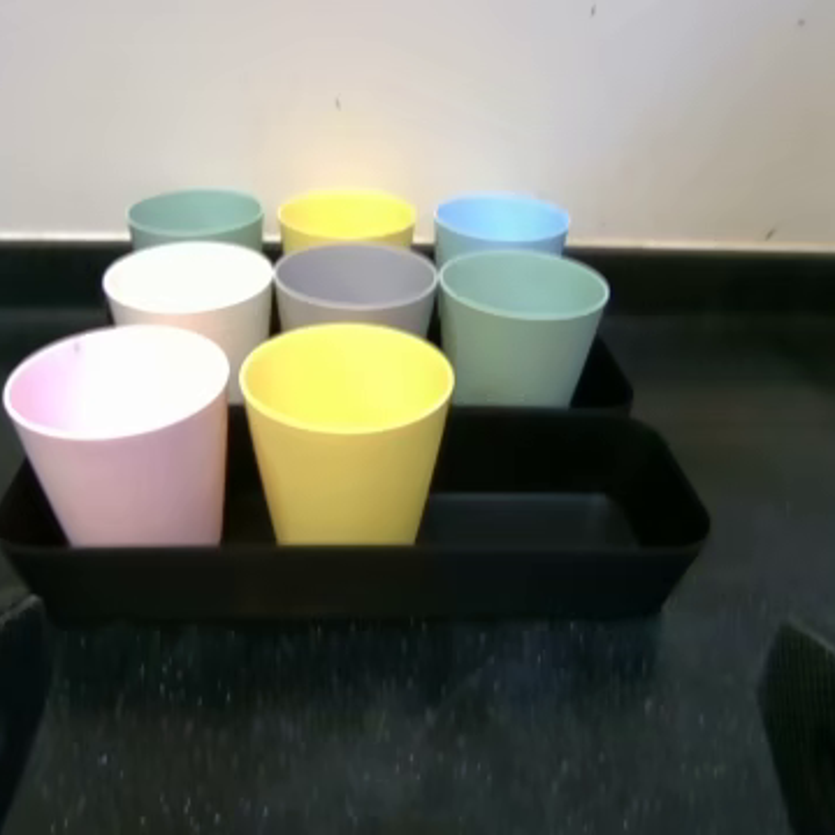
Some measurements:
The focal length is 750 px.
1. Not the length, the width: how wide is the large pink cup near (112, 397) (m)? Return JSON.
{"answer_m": 0.07}
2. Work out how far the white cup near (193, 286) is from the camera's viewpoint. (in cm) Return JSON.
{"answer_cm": 35}
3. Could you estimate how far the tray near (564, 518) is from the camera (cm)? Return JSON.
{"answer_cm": 33}
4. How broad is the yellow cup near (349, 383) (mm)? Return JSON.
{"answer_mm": 63}
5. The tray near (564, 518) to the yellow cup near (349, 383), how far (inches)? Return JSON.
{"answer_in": 5}
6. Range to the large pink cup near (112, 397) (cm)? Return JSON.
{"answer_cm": 28}
